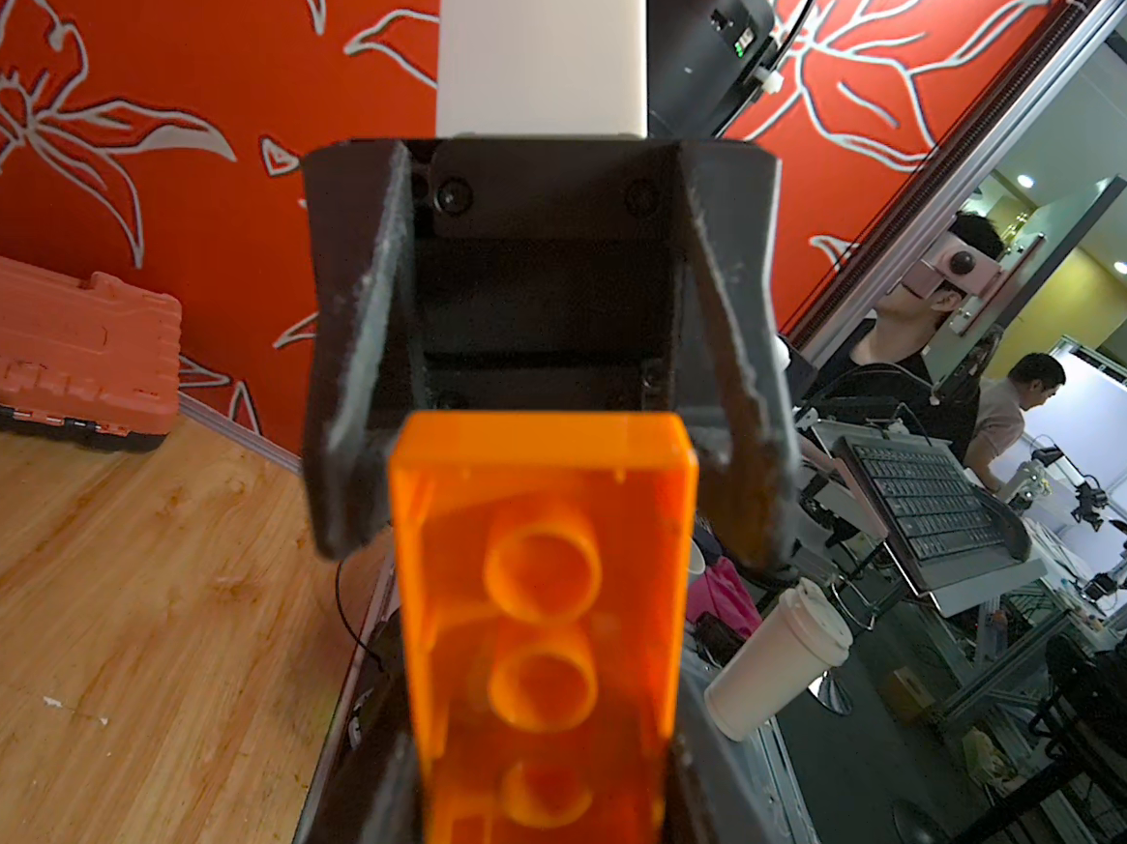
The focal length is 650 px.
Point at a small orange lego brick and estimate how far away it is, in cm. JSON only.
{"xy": [545, 506], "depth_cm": 7.3}
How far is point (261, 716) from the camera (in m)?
0.498
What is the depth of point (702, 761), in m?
0.074
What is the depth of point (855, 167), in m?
0.705
